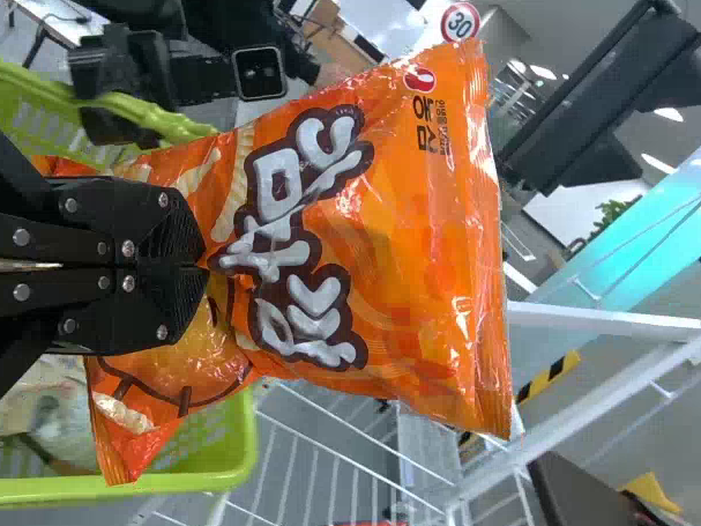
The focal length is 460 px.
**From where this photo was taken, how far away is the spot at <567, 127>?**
That's 164.8 cm.

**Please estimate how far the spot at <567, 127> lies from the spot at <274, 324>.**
About 175.6 cm.

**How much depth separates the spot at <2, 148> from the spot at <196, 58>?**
It's 29.6 cm farther away.

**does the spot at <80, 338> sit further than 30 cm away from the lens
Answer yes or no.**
No.

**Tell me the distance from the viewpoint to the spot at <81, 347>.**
Roughly 12.8 cm.

